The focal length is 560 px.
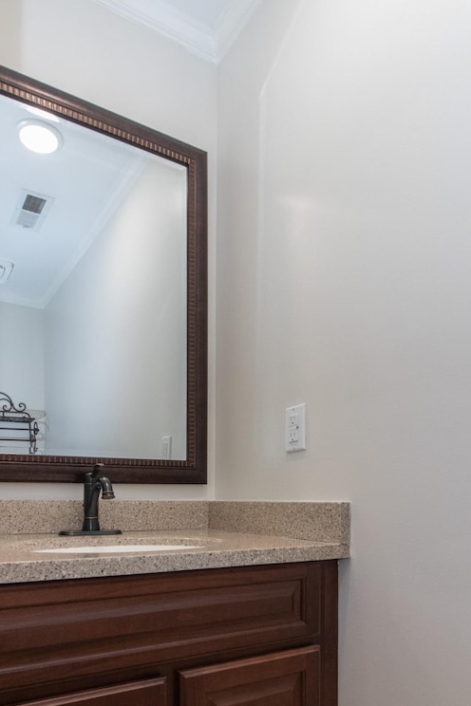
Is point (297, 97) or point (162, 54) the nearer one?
point (297, 97)

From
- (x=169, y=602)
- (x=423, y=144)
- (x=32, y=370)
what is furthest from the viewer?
(x=32, y=370)

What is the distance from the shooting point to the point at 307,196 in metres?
1.46

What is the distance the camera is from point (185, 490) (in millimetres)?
1676

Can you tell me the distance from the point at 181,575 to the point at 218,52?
1.70 metres

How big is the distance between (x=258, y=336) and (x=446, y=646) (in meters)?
0.89

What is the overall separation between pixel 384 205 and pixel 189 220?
761 mm

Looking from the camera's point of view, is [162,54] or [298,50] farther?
[162,54]

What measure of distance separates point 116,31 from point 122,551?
1.53 meters

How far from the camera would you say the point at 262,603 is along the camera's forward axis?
3.60ft

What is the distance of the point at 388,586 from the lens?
1.10m

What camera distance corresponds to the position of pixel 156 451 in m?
1.64

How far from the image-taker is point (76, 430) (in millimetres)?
1504

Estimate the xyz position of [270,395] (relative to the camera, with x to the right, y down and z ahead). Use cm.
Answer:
(9, 12, 152)

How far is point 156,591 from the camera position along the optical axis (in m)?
0.96

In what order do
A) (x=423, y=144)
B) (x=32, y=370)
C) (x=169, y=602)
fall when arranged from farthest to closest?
(x=32, y=370)
(x=423, y=144)
(x=169, y=602)

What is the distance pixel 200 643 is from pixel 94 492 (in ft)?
1.78

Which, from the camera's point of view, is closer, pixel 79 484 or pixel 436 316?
pixel 436 316

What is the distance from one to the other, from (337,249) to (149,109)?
0.86 m

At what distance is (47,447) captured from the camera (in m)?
1.44

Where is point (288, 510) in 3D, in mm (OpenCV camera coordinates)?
(130, 390, 1371)

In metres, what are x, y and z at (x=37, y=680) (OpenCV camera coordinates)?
(-0.31, 0.51, 0.82)

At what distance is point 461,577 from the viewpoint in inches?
38.3
